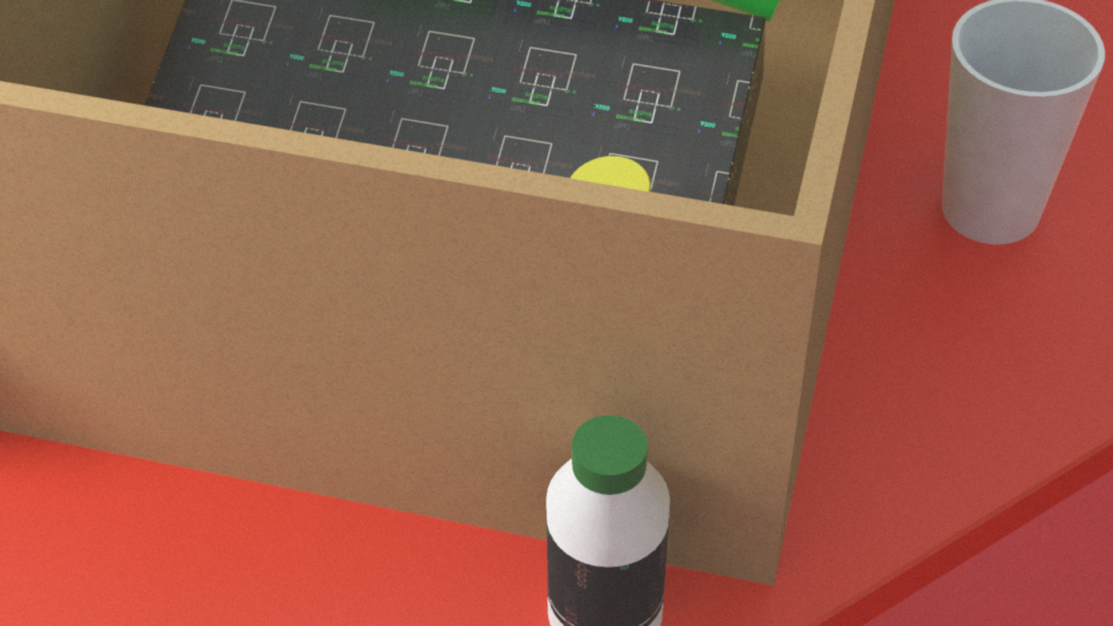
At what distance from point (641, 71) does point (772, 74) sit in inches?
6.14

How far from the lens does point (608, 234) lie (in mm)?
736

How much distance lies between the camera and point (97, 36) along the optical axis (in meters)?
1.004

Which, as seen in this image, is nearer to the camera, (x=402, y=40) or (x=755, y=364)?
(x=755, y=364)

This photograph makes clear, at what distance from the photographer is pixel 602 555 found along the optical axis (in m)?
0.793

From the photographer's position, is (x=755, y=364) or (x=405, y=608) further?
(x=405, y=608)

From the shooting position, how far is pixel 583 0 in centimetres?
98.7

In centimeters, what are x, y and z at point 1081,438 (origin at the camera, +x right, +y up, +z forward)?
(24.8, -5.9, 93.2)

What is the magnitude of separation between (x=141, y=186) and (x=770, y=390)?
0.262 meters

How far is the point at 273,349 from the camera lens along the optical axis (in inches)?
32.99

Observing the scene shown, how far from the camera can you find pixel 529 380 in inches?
31.95

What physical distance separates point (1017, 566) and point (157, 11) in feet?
3.902

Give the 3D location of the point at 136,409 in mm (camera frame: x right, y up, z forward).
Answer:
(-191, -44, 896)

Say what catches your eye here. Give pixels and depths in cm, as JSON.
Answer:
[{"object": "cup", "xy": [1010, 125], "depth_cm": 94.3}]

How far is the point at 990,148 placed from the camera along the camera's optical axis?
3.154ft

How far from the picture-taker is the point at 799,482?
915 mm

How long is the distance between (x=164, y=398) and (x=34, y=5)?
201mm

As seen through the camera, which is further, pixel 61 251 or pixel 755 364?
pixel 61 251
